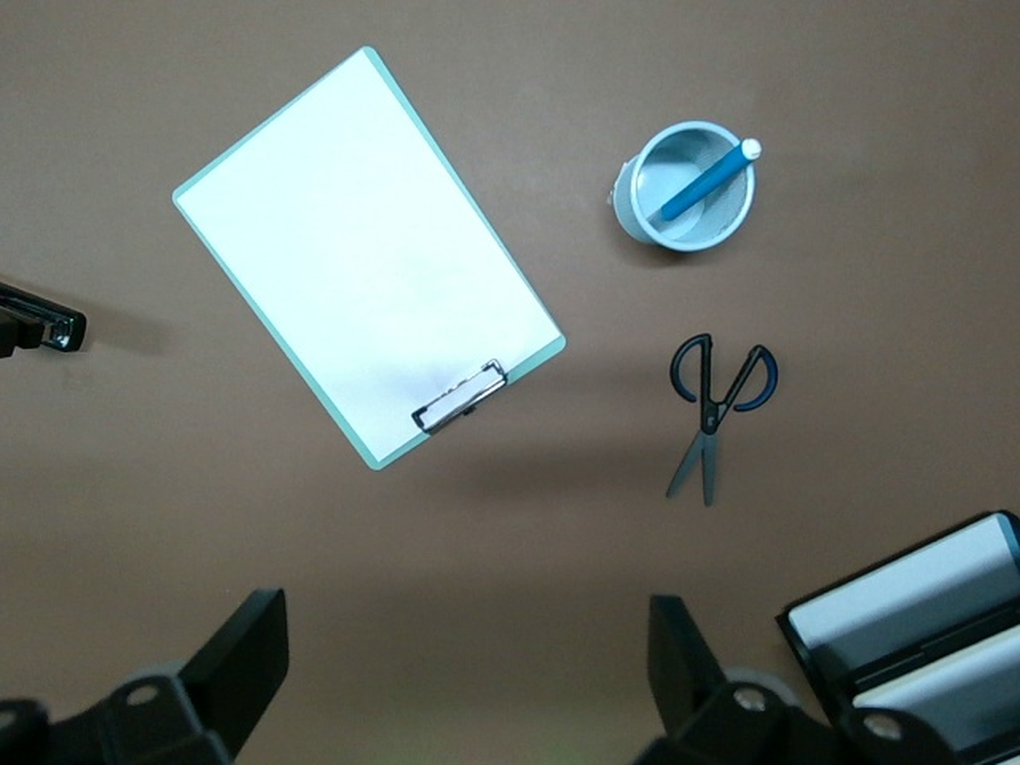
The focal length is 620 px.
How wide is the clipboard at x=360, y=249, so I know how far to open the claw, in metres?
I'd put it at 0.220 m.
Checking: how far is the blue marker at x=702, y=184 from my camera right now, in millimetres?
Maybe 460 mm.
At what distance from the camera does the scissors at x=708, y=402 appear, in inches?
Depth: 22.4 in.
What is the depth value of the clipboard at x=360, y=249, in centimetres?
Depth: 54.9 cm.
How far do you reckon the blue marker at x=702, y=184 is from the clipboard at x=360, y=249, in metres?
0.293 m
